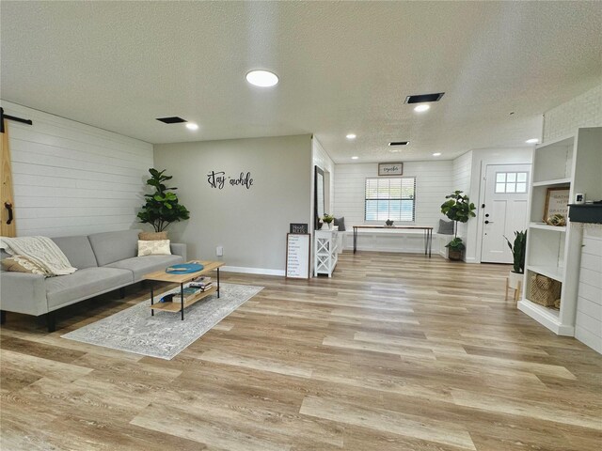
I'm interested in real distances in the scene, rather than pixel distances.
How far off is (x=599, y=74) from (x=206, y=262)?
458 centimetres

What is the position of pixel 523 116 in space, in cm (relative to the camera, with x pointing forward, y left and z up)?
(335, -291, 144)

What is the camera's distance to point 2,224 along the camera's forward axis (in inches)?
117

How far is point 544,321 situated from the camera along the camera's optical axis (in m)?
2.74

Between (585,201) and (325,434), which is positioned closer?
(325,434)

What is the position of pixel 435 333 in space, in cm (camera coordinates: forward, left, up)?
(254, -134, -107)

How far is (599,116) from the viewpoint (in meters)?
2.48

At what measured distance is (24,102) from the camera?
3.06 metres

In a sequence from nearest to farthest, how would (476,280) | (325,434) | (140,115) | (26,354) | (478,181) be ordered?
(325,434)
(26,354)
(140,115)
(476,280)
(478,181)

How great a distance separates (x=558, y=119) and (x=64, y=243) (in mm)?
6234

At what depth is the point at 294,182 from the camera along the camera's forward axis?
4426mm

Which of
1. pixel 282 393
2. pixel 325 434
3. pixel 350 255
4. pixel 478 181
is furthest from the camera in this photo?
pixel 350 255

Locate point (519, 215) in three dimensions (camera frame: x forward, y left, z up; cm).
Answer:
(538, -460, 21)

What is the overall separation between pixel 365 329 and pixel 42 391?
2540 millimetres

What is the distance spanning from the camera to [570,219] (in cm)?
250

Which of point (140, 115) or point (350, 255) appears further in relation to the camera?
point (350, 255)

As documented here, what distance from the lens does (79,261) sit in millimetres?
3324

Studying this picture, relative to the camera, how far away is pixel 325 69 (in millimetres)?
2219

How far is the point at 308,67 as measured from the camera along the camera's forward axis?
2.20 meters

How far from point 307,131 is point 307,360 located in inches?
130

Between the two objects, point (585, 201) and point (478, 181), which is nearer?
point (585, 201)

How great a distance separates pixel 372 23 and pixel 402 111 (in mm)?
1729

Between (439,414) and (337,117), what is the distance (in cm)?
326
